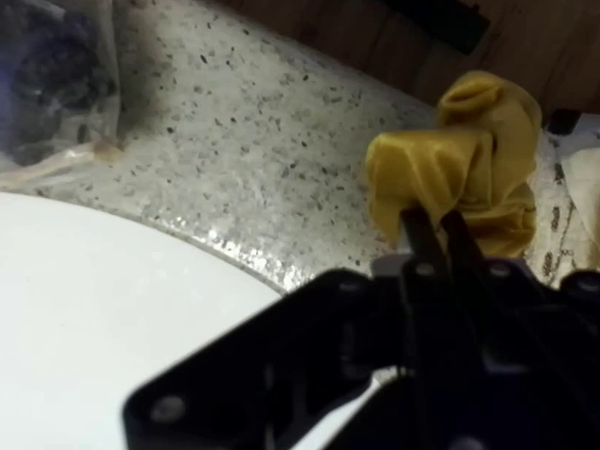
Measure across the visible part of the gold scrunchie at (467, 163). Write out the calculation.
Real size ≈ 5.2 cm
Edges: (365, 158), (535, 166)
Size in the image = √((535 − 365)² + (166 − 158)²) = 170 px
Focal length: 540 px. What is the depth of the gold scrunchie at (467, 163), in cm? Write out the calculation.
Distance from the camera = focal length × real size ÷ size in the image = 540 × 5.2 ÷ 170 = 16.5 cm
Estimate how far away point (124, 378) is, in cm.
28.2
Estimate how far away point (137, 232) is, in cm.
24.2
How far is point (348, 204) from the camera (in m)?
0.238
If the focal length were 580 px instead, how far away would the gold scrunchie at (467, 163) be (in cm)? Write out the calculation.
Distance from the camera = focal length × real size ÷ size in the image = 580 × 5.2 ÷ 170 = 17.7 cm
